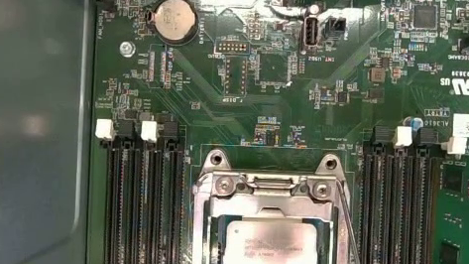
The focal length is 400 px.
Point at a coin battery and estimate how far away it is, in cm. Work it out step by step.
Location: (175, 21)
Edges: (159, 4), (192, 37)
Size in the image = sqrt((192 - 159)^2 + (37 - 4)^2) = 47 px
Physical size: about 2.2 cm
Depth = focal length * physical size / size in the image = 400 * 2.2 / 47 = 18.7 cm
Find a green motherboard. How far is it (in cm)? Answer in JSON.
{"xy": [267, 83], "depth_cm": 19.3}
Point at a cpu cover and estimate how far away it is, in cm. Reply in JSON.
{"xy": [202, 253], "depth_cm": 19.1}
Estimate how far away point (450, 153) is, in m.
0.174
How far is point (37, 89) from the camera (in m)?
0.150
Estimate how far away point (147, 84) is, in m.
0.193
